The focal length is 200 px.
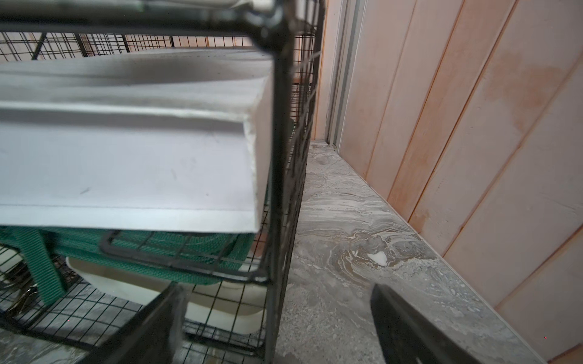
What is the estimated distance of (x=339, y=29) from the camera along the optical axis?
1.388 feet

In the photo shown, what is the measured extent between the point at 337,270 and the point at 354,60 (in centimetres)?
42.0

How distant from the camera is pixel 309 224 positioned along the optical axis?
294 millimetres

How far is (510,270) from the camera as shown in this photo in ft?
0.764

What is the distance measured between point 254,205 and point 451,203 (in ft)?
1.097

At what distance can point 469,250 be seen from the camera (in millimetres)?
272

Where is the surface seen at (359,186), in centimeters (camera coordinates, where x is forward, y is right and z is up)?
(36.9, 14.5, -1.2)

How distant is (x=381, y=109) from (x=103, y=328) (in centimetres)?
48.6

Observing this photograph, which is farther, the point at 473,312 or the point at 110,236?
the point at 473,312

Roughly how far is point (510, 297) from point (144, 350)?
362mm

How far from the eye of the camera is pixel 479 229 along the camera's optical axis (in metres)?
0.259

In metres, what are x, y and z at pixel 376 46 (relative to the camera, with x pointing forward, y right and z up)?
(0.390, 0.185, 0.239)

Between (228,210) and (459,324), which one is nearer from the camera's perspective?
(228,210)

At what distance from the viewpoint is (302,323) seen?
0.188 metres

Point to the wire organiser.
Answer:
(278, 157)

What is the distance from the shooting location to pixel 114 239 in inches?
2.95

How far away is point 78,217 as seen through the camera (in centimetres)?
7.8

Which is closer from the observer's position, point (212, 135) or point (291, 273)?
point (212, 135)
